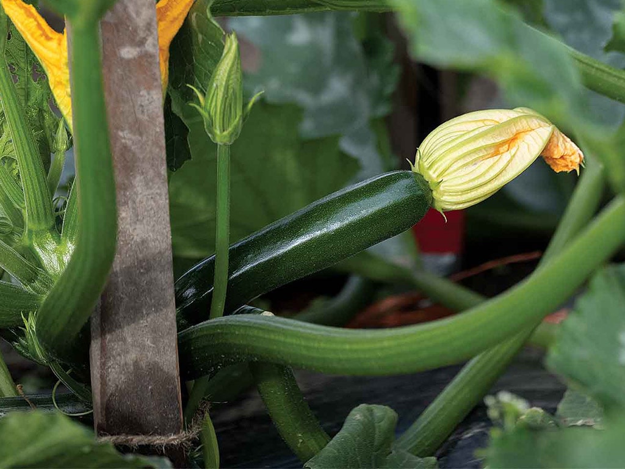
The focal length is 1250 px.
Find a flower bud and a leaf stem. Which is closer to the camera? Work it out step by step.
Flower bud: at (489, 154), depth ≈ 69.0 cm
Leaf stem: at (91, 204), depth ≈ 56.0 cm
Depths: 56.0 < 69.0
Closer to the camera: leaf stem
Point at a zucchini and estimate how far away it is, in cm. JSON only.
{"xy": [309, 242], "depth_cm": 70.7}
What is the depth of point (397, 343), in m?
0.580
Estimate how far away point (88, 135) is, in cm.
54.4
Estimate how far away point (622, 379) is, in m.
0.514
